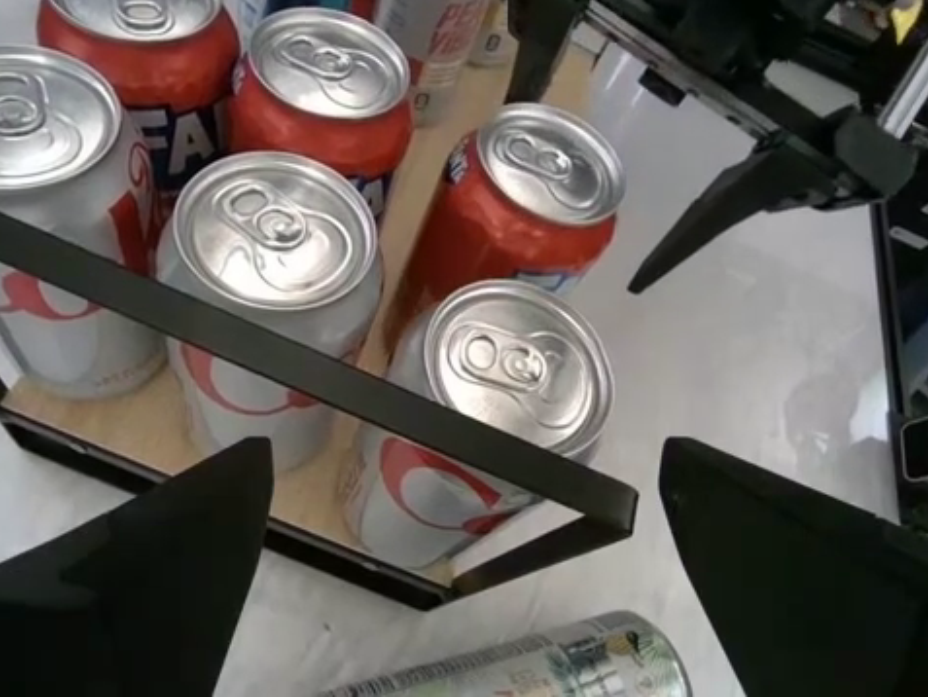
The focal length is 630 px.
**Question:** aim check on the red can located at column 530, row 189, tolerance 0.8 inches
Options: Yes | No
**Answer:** No

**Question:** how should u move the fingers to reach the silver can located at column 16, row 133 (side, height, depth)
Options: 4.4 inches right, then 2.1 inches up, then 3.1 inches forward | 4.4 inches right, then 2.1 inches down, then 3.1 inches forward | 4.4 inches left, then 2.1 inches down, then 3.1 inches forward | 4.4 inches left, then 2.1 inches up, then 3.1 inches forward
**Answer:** 4.4 inches left, then 2.1 inches up, then 3.1 inches forward

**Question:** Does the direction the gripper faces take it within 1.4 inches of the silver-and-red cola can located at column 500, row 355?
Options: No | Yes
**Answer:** Yes

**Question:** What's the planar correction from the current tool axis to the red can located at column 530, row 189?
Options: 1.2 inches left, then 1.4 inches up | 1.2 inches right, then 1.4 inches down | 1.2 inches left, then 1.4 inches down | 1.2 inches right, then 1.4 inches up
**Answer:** 1.2 inches right, then 1.4 inches up

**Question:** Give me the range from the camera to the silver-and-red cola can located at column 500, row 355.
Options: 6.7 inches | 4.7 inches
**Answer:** 6.7 inches

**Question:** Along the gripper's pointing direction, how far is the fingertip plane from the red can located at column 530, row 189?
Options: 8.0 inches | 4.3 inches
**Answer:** 4.3 inches

